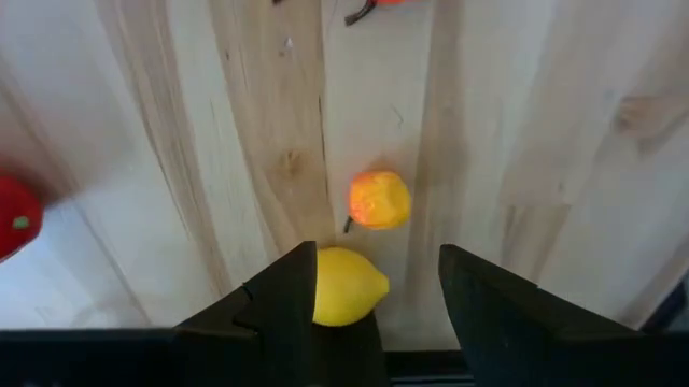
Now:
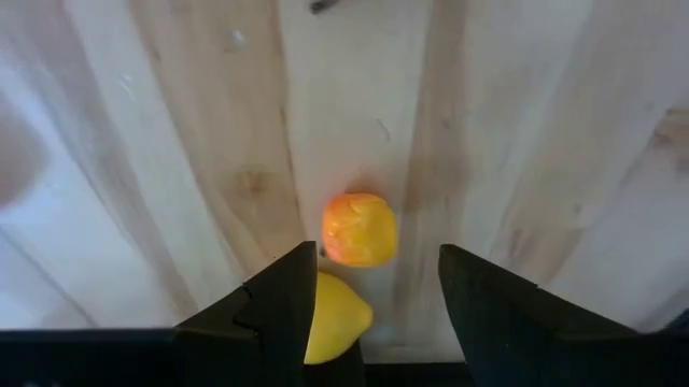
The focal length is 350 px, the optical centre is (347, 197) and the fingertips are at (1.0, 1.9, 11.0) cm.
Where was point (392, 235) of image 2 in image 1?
[406, 206]
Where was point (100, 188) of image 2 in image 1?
[167, 170]
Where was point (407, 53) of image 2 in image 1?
[417, 54]
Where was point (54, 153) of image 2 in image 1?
[136, 138]
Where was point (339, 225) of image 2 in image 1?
[363, 195]
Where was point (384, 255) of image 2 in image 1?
[400, 220]
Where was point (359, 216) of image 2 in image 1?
[380, 185]
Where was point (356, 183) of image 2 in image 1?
[376, 163]
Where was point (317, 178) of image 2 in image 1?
[344, 159]
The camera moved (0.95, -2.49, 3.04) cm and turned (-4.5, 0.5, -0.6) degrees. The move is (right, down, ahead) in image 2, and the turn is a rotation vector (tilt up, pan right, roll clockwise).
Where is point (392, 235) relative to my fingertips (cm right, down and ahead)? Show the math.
Same point in image 1: (406, 206)
Lens distortion: small
Corrected for the turn = (406, 206) rotated by (4.5, -0.5, 0.6) degrees = (403, 179)
Shift in y = 179 - 235 = -56 px
Pixels from centre = 179 - 197 = -18 px
Depth = (focal length × move down - pixels from centre × move ahead) / shift = (350 × (-2.49) - (-18) × 3.04) / (-56) = (-871.5 - (-54.72)) / (-56) = -816.78 / (-56) = 14.6 cm
Right of the camera = (x - centre x) × depth / focal length = (392 - 347) × 14.6 / 350 = 1.9 cm
Down from the camera = (y - centre y) × depth / focal length = (235 - 197) × 14.6 / 350 = 1.6 cm
Offset = (right, down, depth) - fingertips = (1.9, 1.6, 14.6) - (1.0, 1.9, 11.0) = (0.9, -0.3, 3.6) cm
Is that point where the fingertips would close? no
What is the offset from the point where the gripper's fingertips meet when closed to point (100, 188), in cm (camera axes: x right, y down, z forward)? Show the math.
Same point in image 1: (167, 170)
Lens distortion: small
Corrected for the turn = (167, 170) rotated by (4.5, -0.5, 0.6) degrees = (162, 140)
Shift in x = 162 - 100 = 62 px
Pixels from centre = 162 - 347 = -185 px
Depth = (focal length × move right - pixels from centre × move ahead) / shift = (350 × 0.95 - (-185) × 3.04) / 62 = (332.5 - (-562.4)) / 62 = 894.9 / 62 = 14.4 cm
Right of the camera ≈ -10.3 cm
Down from the camera ≈ -0.3 cm
Offset = (right, down, depth) - fingertips = (-10.3, -0.3, 14.4) - (1.0, 1.9, 11.0) = (-11.3, -2.2, 3.4) cm
Is that point where the fingertips would close? no
